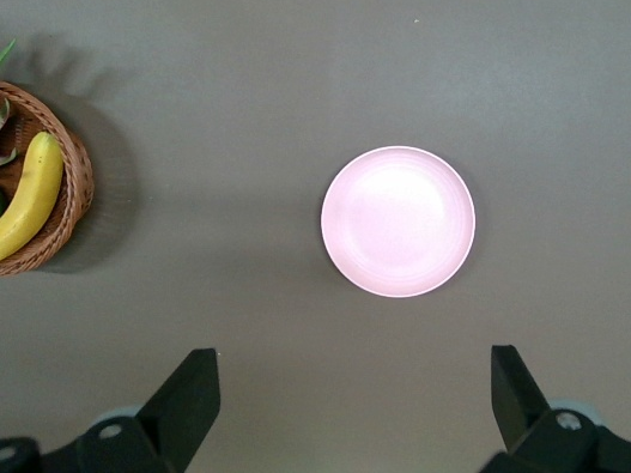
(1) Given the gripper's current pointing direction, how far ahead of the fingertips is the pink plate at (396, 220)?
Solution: about 44.2 centimeters
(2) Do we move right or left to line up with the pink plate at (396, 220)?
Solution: right
